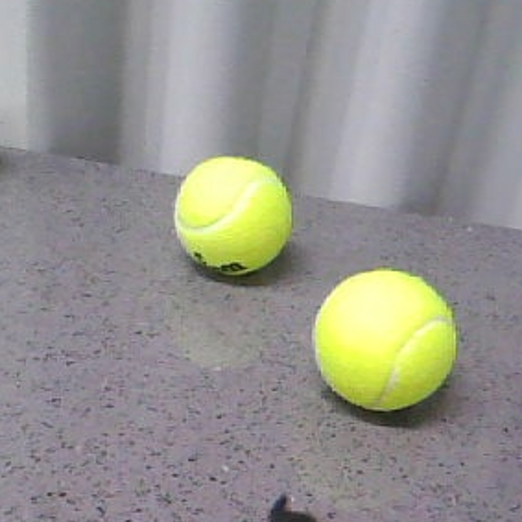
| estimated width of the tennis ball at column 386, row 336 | 6.6 centimeters. |
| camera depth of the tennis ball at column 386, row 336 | 40.1 centimeters. |
